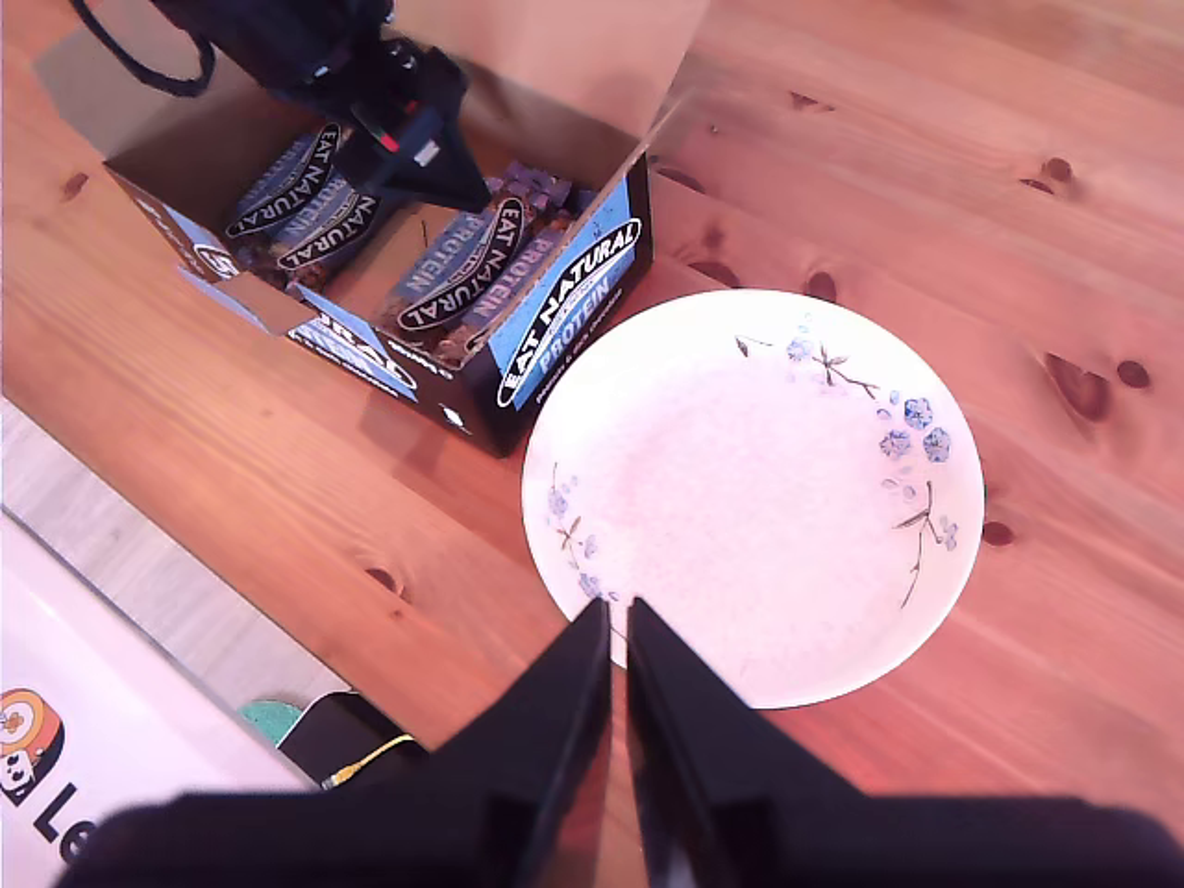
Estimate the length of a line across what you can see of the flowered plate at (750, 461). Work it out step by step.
Real size ≈ 19.2 cm
Edges: (536, 426), (973, 560)
Size in the image = √((973 − 536)² + (560 − 426)²) = 457 px
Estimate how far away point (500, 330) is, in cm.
33.8
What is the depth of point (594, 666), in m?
0.10
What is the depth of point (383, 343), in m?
0.36
